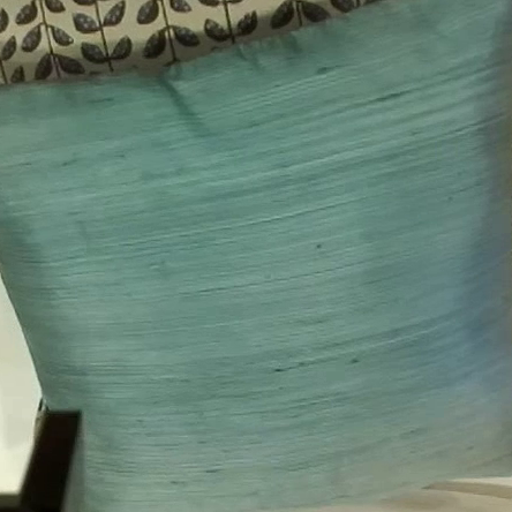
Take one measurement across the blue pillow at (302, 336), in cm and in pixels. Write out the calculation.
Real size ≈ 31.1 cm
Opposite edges: (231, 48), (343, 499)
Size in the image = √((343 − 231)² + (499 − 48)²) = 465 px
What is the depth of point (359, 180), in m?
0.486
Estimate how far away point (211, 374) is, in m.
0.542
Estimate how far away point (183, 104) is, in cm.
48.0
